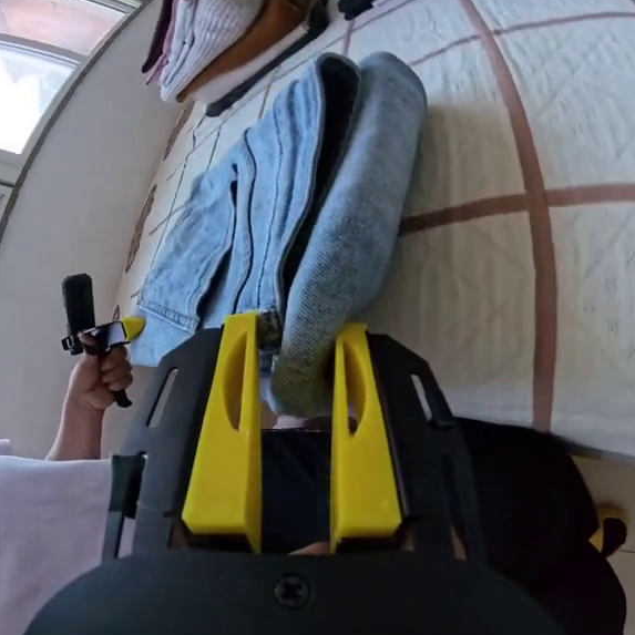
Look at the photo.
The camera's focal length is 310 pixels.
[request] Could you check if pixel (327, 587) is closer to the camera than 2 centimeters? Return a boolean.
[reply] False
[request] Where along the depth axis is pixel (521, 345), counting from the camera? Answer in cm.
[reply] Around 17.6 centimeters.
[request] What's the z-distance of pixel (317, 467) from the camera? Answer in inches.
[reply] Around 11.0 inches.
